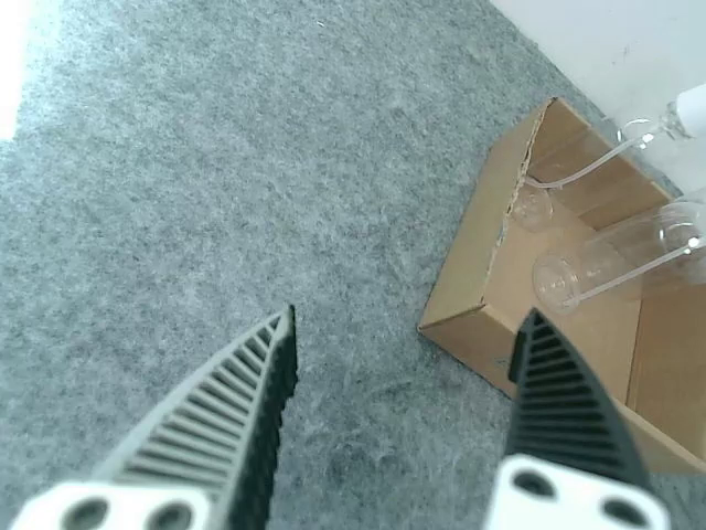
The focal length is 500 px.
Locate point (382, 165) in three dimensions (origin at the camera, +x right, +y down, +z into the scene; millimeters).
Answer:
(16, -58, 278)

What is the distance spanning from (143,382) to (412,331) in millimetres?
129

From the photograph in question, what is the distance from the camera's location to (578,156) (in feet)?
1.058

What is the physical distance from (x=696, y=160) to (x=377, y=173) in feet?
1.191

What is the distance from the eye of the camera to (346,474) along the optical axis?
0.730 ft

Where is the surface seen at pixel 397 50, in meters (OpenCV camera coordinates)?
(0.028, -0.139, 0.317)

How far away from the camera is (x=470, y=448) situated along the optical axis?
0.253 metres

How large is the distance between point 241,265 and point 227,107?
0.263ft

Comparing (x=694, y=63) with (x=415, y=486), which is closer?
(x=415, y=486)

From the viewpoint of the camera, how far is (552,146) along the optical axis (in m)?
0.331

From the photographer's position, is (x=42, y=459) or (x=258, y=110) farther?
(x=258, y=110)

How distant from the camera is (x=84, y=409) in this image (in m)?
0.179

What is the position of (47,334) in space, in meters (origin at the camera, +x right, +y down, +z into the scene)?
(-0.110, 0.023, 0.181)

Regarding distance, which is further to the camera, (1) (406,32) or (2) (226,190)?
(1) (406,32)

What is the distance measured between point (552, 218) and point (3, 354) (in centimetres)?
32.3

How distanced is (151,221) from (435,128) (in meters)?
0.179

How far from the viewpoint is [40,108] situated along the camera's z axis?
0.212 metres

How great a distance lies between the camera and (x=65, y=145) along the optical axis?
0.206 meters

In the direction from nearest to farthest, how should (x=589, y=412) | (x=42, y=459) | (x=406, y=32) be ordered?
(x=589, y=412) → (x=42, y=459) → (x=406, y=32)

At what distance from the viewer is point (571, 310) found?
321 millimetres

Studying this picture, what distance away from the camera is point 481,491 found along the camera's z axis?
0.246 metres

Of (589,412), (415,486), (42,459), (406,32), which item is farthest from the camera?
(406,32)

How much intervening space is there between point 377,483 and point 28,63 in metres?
0.240
